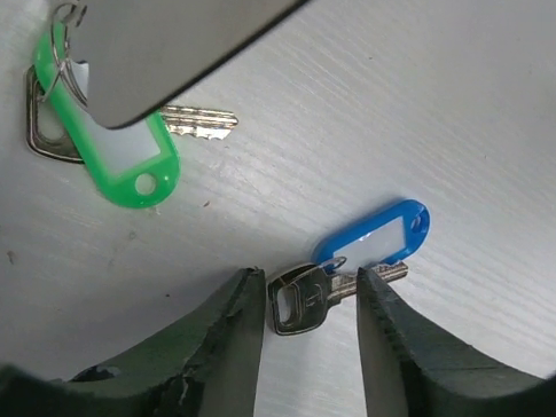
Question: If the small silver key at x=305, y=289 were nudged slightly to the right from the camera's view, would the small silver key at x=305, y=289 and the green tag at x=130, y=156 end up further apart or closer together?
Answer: further apart

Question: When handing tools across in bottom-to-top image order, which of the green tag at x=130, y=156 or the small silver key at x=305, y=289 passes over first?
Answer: the small silver key

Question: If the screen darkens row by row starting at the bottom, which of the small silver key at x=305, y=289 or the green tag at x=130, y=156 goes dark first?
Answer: the small silver key

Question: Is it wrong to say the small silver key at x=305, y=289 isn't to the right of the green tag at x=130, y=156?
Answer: yes

